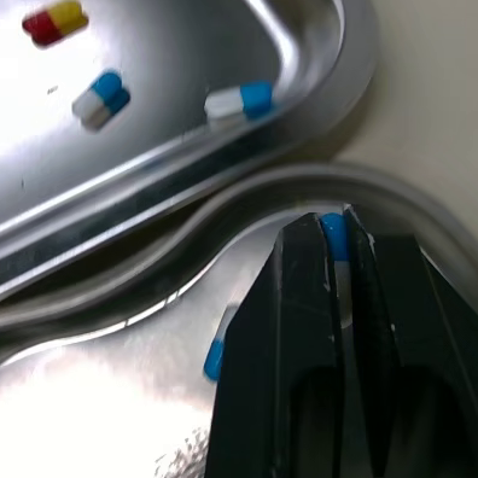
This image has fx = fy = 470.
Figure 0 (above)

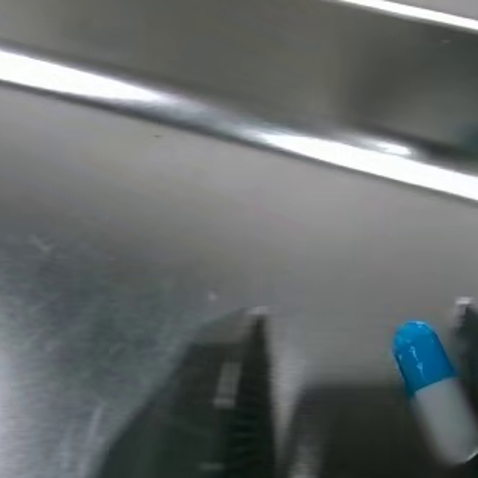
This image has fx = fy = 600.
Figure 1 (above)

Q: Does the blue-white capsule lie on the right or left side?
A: right
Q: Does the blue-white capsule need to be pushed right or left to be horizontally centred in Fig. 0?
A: right
